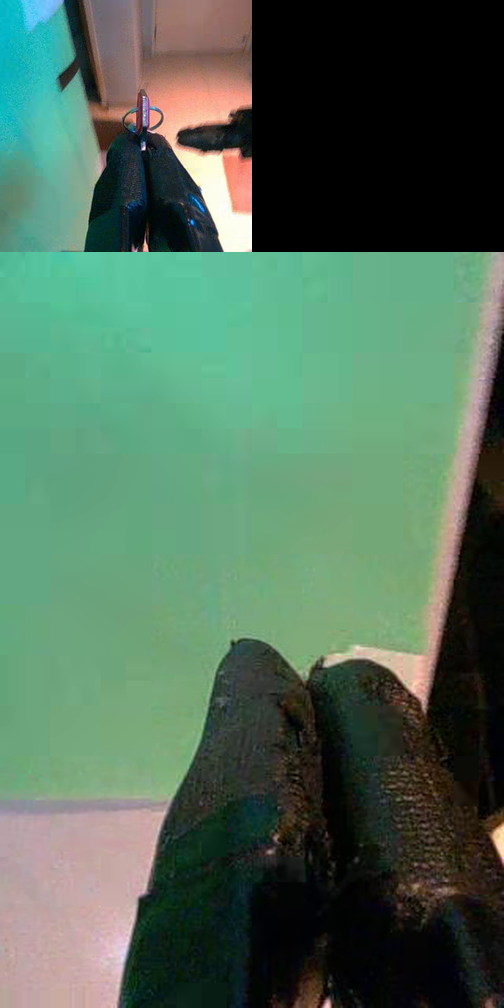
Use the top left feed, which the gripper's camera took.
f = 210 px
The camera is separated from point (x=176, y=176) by 6.5 cm.
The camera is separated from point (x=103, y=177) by 6.9 cm.
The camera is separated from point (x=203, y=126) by 25.9 cm.
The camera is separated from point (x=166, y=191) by 6.1 cm.
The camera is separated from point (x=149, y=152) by 7.8 cm.
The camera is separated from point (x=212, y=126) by 24.9 cm.
